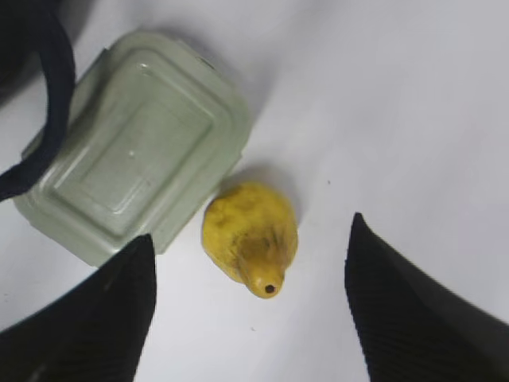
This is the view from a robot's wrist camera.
The width of the pear at (252, 236) is 7 centimetres.
From where the picture was taken, the pear at (252, 236) is about 24 centimetres away.
